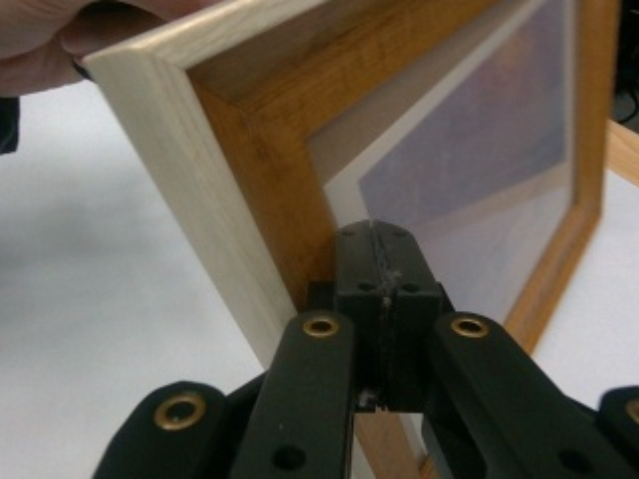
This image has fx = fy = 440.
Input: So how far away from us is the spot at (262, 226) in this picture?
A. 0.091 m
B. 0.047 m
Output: A
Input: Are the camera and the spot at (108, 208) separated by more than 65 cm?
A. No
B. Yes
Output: A
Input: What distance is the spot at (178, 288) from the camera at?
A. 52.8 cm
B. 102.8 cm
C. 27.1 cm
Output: C
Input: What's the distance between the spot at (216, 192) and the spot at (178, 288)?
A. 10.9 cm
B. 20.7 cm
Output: B
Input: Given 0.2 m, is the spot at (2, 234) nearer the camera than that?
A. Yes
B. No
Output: B
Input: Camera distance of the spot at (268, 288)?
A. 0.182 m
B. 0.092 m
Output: B
